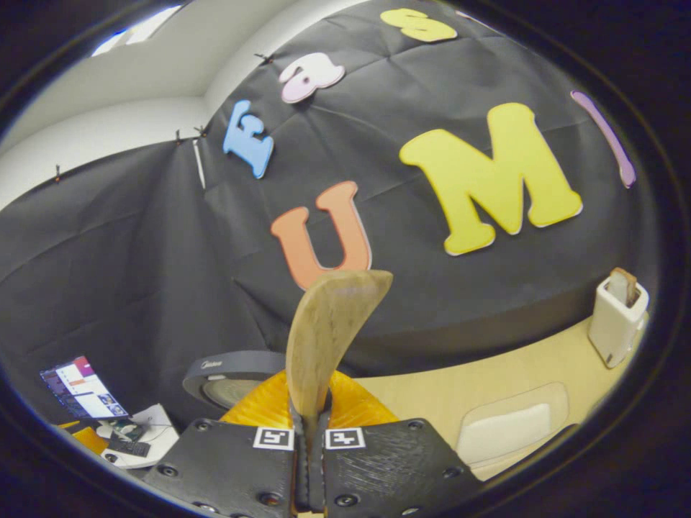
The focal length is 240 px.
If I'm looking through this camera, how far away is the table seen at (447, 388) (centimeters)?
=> 50.3 centimeters
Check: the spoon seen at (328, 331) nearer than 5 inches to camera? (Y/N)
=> Y
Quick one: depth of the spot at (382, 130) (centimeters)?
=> 48.2 centimeters
